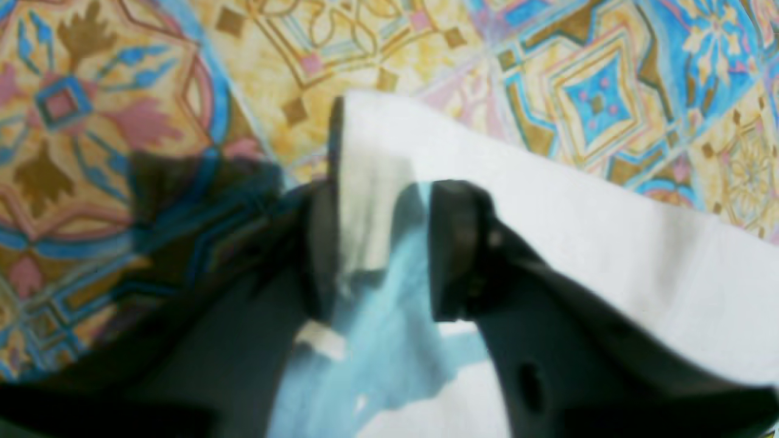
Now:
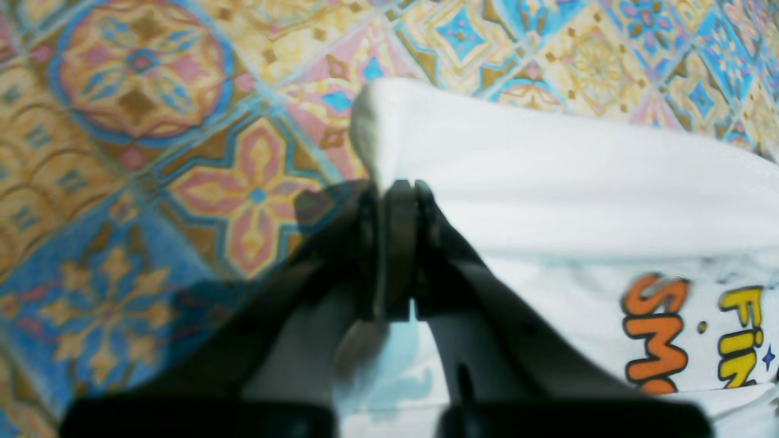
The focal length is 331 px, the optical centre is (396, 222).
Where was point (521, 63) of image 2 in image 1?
[669, 156]
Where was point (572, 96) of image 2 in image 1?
[717, 211]
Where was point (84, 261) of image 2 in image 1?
out of view
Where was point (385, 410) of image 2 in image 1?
out of view
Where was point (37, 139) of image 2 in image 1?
out of view
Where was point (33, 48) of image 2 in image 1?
out of view
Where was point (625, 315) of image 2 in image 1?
out of view
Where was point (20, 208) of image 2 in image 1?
out of view
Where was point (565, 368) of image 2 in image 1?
on the gripper
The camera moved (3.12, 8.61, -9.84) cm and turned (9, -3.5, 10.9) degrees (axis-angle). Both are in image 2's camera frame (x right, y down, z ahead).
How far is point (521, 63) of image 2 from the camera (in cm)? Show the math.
Same point in image 1: (669, 156)
Lens distortion: small
Without the rotation = (669, 156) rotated by (-9, 3.5, -10.9) degrees = (682, 153)
Parallax in x = 682 - 521 = 161 px
Pixels from centre = 682 - 396 = 286 px
Depth = (focal length · move right - pixels from centre · move ahead) / parallax = (331 · 3.12 - 286 · (-9.84)) / 161 = (1032.72 - (-2814.24)) / 161 = 3846.96 / 161 = 23.9 cm
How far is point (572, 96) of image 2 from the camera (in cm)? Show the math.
Same point in image 1: (717, 211)
Lens distortion: small
Without the rotation = (717, 211) rotated by (-9, 3.5, -10.9) degrees = (752, 198)
Parallax in x = 752 - 572 = 180 px
Pixels from centre = 752 - 396 = 356 px
Depth = (focal length · move right - pixels from centre · move ahead) / parallax = (331 · 3.12 - 356 · (-9.84)) / 180 = (1032.72 - (-3503.04)) / 180 = 4535.76 / 180 = 25.2 cm
